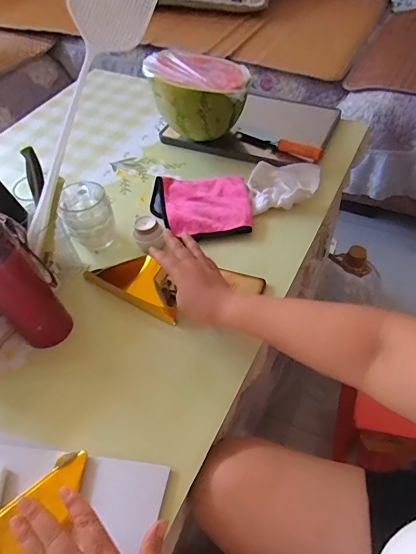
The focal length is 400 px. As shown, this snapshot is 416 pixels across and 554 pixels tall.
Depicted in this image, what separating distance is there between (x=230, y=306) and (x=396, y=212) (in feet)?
3.380

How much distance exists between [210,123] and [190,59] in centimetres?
16.4

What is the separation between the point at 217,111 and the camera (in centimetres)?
76.7

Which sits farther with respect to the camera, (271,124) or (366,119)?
(366,119)

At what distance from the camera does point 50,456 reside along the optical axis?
0.484m

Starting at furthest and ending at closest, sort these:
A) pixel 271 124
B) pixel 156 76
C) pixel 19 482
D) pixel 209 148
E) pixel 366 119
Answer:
1. pixel 366 119
2. pixel 271 124
3. pixel 209 148
4. pixel 156 76
5. pixel 19 482

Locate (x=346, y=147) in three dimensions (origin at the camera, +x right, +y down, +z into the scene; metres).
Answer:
(0.296, -0.268, 0.832)

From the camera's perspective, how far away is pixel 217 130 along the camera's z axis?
2.642 ft

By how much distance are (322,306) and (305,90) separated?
1.013m

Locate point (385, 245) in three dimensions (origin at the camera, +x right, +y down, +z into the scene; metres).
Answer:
(0.638, -0.110, 1.358)

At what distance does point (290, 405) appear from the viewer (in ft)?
3.089

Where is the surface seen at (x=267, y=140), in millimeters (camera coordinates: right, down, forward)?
(132, -281, 854)

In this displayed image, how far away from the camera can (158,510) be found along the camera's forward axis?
41.9 cm

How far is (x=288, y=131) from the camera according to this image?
38.03 inches

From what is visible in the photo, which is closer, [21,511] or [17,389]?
[21,511]

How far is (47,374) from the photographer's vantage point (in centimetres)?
56.3

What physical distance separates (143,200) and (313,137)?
17.42 inches

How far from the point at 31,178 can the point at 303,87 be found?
0.915 m

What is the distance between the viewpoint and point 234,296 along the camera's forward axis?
1.657ft

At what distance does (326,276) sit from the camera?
36.31 inches

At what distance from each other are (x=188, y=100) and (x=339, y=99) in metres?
0.621

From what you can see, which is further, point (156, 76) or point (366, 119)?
point (366, 119)

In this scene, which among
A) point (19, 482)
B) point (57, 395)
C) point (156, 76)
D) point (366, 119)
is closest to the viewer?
point (19, 482)
